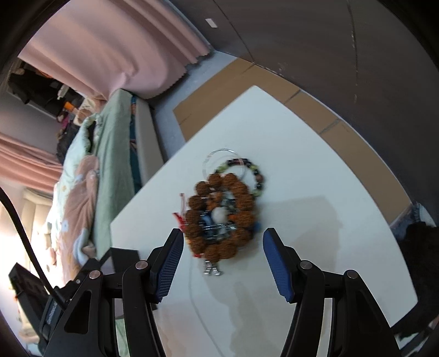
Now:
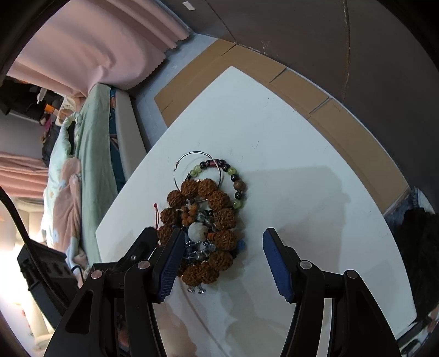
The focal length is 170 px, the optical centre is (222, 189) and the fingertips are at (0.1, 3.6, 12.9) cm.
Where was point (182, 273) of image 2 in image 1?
[203, 251]
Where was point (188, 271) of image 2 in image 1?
[209, 248]
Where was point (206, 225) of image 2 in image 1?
[229, 209]
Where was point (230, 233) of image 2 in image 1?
[249, 213]
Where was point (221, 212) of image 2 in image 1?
[242, 197]
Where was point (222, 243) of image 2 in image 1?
[242, 220]
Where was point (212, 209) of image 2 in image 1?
[235, 195]
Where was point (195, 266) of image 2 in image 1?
[216, 244]
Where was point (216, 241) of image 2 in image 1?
[238, 218]
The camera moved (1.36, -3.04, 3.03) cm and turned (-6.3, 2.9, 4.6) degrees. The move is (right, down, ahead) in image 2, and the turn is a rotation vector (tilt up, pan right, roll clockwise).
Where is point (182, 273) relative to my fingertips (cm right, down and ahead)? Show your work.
In image 1: (203, 251)
Lens distortion: too large to triangulate
Depth by eye: about 13.7 cm
Right of the camera: about -3.6 cm
Down from the camera: about 7.7 cm
From the fingertips = (right, down, depth) - fingertips = (-3.6, 7.7, 13.7) - (0.1, 3.6, 12.9) = (-3.7, 4.1, 0.8) cm
Would the fingertips close on that exact spot? no
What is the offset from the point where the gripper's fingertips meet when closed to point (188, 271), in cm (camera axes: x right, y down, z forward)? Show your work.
In image 1: (209, 248)
Lens distortion: too large to triangulate
Depth by eye: about 13.5 cm
Right of the camera: about -3.0 cm
Down from the camera: about 7.2 cm
From the fingertips = (right, down, depth) - fingertips = (-3.0, 7.2, 13.5) - (0.1, 3.6, 12.9) = (-3.1, 3.6, 0.6) cm
Would the fingertips close on that exact spot? no
